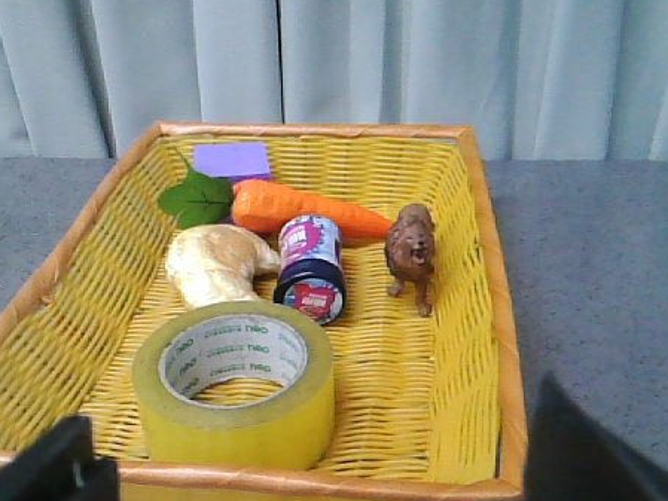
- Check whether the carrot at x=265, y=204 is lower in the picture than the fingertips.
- no
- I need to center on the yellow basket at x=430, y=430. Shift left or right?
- right
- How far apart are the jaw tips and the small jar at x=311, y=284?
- 14.7 in
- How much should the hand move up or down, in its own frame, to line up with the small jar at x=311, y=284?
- 4.6 in down
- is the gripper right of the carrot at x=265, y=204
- yes
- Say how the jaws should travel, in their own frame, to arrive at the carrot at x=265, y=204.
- 1.3 in left; 3.3 in down; 17.1 in forward
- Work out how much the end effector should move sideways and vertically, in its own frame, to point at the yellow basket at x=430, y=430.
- 2.7 in right; 6.6 in down
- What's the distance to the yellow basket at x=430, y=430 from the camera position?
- 16.5 in
